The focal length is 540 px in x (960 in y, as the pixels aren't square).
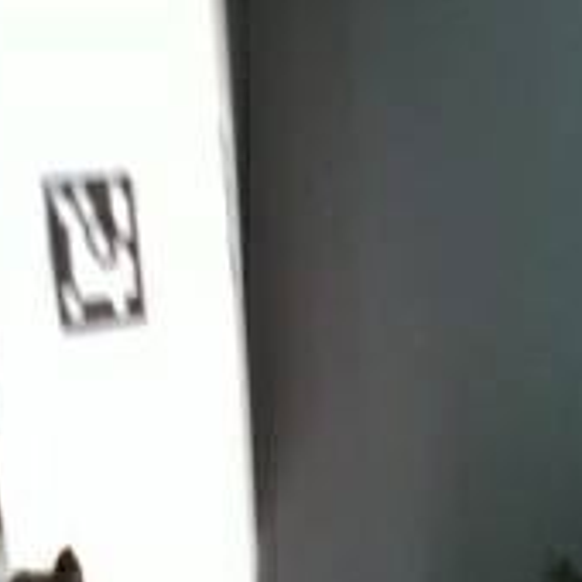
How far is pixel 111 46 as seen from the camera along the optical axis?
0.111 metres

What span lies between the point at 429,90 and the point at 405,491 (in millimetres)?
67

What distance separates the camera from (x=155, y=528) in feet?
0.422

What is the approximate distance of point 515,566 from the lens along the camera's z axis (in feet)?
0.558

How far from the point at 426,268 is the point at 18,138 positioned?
0.106 meters

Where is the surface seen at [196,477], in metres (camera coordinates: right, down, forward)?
(-0.022, 0.025, 0.127)

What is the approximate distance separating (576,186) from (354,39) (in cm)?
6.7

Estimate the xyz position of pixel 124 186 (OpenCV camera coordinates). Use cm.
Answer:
(-3.5, -1.3, 11.5)

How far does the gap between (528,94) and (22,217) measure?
0.421 feet

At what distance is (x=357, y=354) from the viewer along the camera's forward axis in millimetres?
159

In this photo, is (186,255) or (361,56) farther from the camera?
(361,56)

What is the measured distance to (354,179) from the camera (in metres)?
0.151

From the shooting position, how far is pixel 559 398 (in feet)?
0.532

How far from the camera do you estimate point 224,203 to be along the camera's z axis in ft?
0.385

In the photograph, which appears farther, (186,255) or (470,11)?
(470,11)

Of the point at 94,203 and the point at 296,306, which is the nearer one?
the point at 94,203

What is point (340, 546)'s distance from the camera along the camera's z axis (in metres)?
0.168

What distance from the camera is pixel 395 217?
6.03 inches

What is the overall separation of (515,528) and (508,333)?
0.036m

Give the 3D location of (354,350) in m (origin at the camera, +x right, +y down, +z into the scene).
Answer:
(0.019, 0.010, 0.159)
